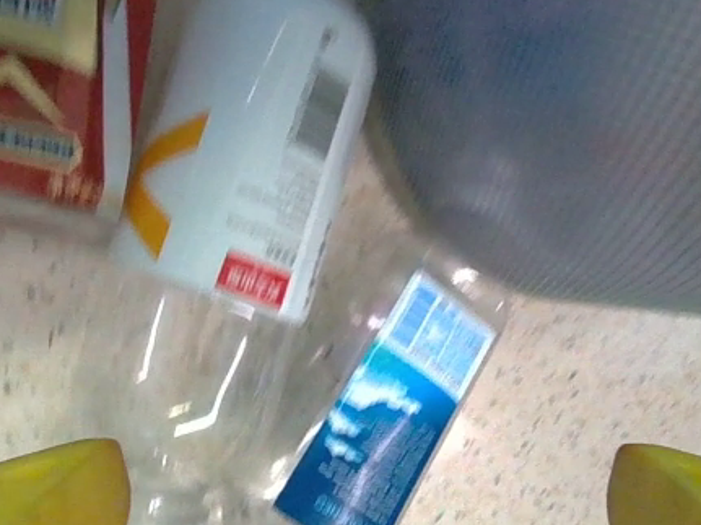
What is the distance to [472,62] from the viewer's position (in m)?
0.203

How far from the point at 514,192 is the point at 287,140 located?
0.081m

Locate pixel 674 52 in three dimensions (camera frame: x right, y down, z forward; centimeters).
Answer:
(7.2, -4.7, 13.8)

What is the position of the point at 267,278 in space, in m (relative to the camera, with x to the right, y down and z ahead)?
(-0.024, 0.005, 0.183)

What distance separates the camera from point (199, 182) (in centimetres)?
17.9

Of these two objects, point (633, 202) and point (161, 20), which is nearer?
point (633, 202)

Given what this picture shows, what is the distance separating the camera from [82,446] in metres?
0.086

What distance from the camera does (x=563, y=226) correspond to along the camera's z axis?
205 mm

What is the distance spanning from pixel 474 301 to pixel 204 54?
123mm

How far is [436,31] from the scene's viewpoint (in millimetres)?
216

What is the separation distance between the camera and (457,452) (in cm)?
28.0

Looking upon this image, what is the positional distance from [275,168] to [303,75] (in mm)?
30

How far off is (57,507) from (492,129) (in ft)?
0.560

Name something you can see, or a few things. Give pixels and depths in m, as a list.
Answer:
- white-labelled bottle (252, 155): 0.181 m
- blue-labelled bottle (383, 431): 0.206 m

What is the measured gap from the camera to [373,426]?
0.205 metres

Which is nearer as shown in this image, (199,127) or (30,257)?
(199,127)

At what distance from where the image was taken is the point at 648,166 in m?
0.160

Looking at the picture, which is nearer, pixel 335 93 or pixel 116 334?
pixel 335 93
